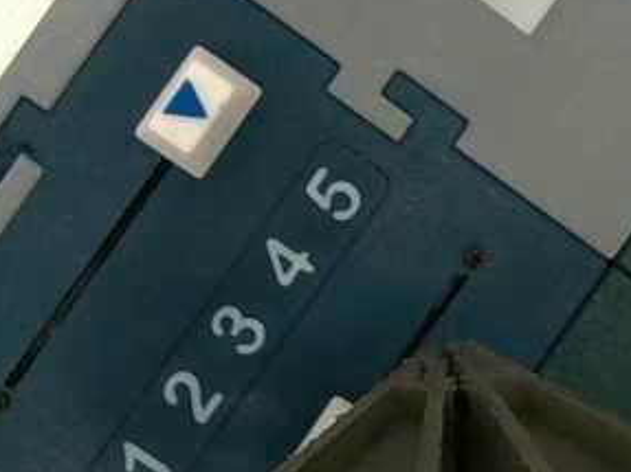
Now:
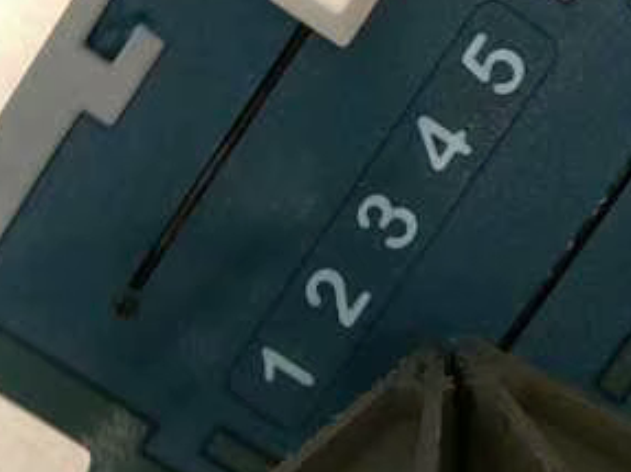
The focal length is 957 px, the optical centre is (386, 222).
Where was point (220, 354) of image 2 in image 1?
[85, 447]
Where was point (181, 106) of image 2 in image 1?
[56, 225]
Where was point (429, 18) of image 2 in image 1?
[276, 154]
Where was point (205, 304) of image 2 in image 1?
[73, 401]
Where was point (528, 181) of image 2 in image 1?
[364, 296]
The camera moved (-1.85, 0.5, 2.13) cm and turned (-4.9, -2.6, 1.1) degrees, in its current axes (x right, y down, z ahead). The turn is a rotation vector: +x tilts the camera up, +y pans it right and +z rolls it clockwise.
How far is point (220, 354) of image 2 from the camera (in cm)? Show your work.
Same point in image 1: (85, 447)
Lens distortion: small
Corrected for the turn = (85, 447) rotated by (4.9, 2.6, -1.1) degrees = (140, 365)
Disparity in x = 140 - 220 = -80 px
Pixels from centre = 140 - 386 = -246 px
Depth = (focal length × move right - pixels from centre × move ahead) / disparity = (957 × (-1.85) - (-246) × 2.13) / (-80) = (-1770.45 - (-523.98)) / (-80) = -1246.47 / (-80) = 15.6 cm
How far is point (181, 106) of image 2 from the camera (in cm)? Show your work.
Same point in image 1: (56, 225)
Lens distortion: small
Corrected for the turn = (56, 225) rotated by (4.9, 2.6, -1.1) degrees = (102, 149)
Disparity in x = 102 - 181 = -79 px
Pixels from centre = 102 - 386 = -284 px
Depth = (focal length × move right - pixels from centre × move ahead) / disparity = (957 × (-1.85) - (-284) × 2.13) / (-79) = (-1770.45 - (-604.92)) / (-79) = -1165.53 / (-79) = 14.8 cm
